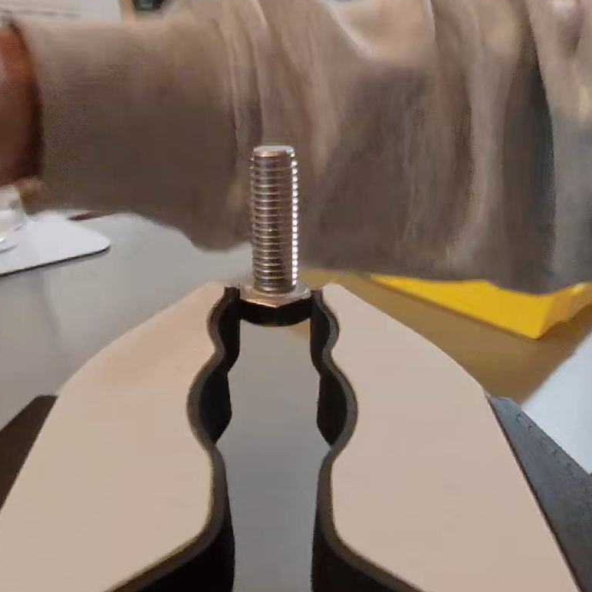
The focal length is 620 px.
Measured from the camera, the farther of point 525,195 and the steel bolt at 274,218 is point 525,195.
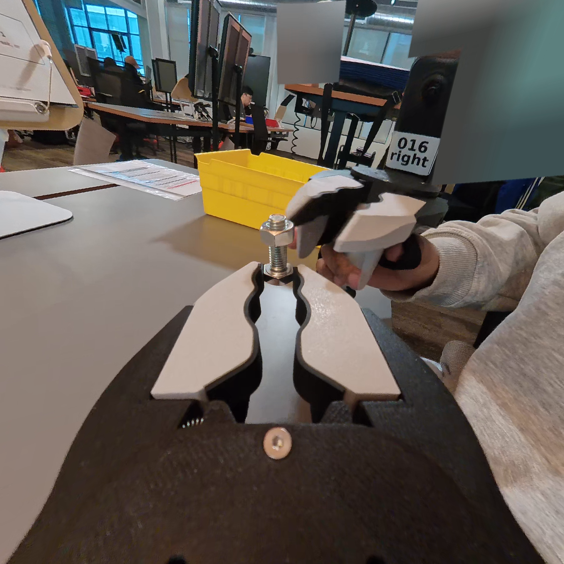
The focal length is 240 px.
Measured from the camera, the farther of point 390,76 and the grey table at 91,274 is point 390,76.
